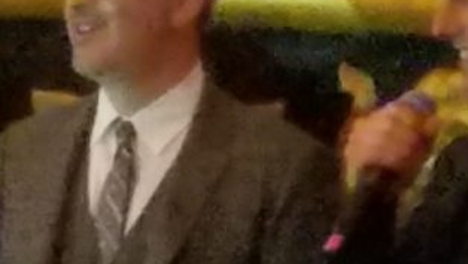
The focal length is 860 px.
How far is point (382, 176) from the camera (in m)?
1.005
